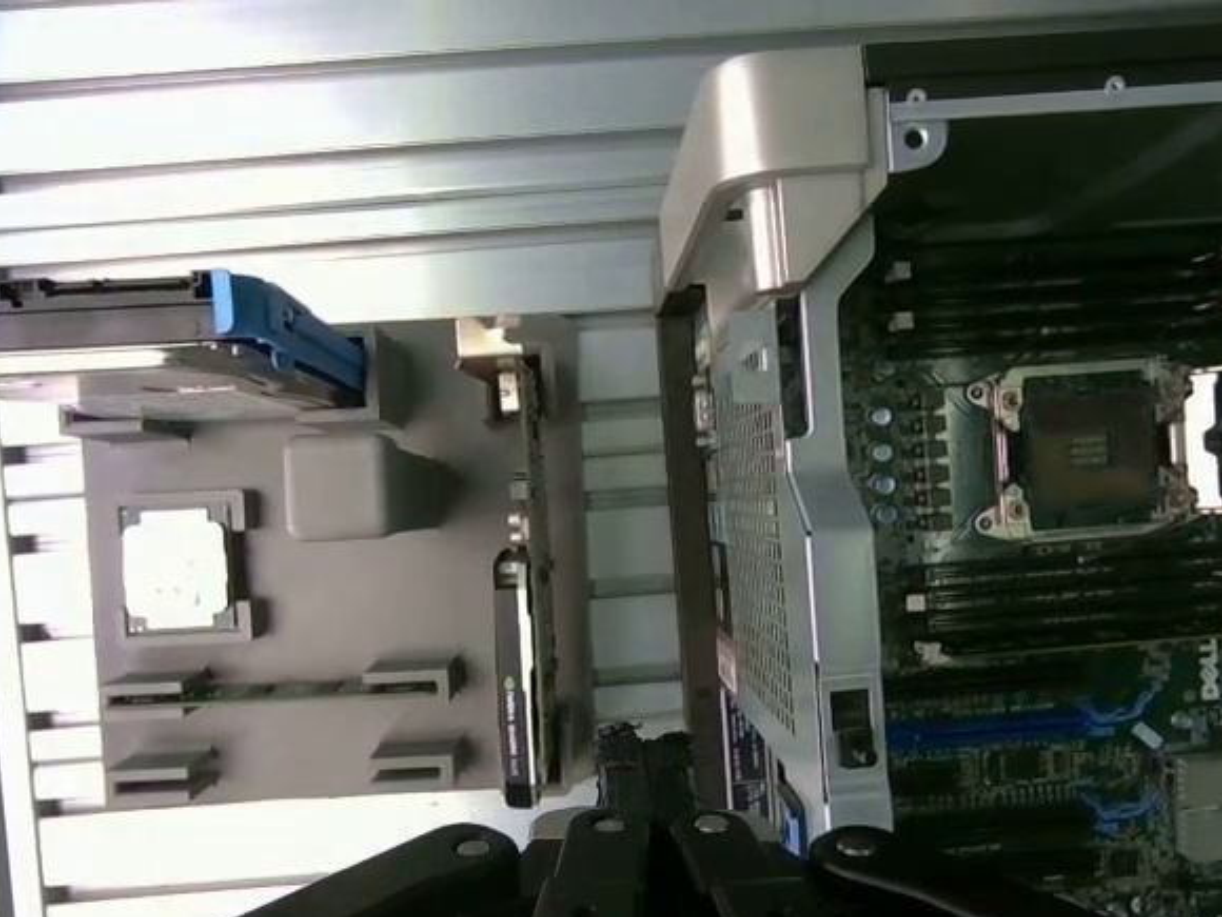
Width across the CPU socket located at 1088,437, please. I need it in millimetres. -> Maybe 81 millimetres.
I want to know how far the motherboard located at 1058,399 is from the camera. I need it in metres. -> 0.354 metres from the camera.
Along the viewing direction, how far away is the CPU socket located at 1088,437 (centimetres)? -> Maybe 35.4 centimetres.
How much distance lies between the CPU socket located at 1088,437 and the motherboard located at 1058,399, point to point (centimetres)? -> My estimate is 2.1 centimetres.
